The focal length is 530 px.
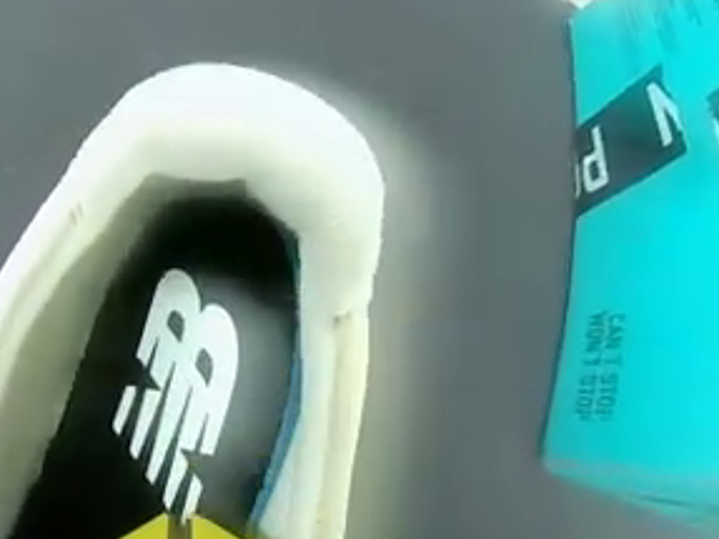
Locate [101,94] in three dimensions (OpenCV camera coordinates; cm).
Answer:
(-9.0, -6.7, 17.1)

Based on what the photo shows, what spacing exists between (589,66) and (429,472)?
0.246 metres

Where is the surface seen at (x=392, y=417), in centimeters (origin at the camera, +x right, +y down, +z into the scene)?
(1.4, 5.4, 19.5)

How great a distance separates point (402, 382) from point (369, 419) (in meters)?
0.020

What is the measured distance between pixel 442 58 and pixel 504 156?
5.5 centimetres

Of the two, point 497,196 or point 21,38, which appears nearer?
point 21,38

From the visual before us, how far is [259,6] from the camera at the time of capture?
21.0 cm

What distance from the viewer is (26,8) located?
16.5 cm

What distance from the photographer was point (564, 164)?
273 mm

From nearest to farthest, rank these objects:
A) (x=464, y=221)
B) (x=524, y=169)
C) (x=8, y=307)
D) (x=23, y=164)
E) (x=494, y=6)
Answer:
(x=8, y=307), (x=23, y=164), (x=464, y=221), (x=524, y=169), (x=494, y=6)

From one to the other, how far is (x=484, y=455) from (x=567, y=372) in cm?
5.6

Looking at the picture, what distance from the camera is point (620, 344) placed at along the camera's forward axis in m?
0.206

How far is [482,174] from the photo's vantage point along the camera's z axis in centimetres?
24.1

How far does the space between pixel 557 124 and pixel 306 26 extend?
149 mm

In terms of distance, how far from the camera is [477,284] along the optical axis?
22.5 cm

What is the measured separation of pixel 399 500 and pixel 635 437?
0.098m

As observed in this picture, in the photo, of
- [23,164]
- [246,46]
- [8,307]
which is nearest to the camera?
[8,307]

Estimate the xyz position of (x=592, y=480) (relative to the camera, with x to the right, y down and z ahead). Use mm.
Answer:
(115, 90, 217)

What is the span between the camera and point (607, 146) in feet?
0.831

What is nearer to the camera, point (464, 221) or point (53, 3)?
point (53, 3)

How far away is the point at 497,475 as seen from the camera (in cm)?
21.3

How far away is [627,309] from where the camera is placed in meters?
0.210

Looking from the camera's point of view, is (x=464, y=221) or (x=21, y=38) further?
(x=464, y=221)
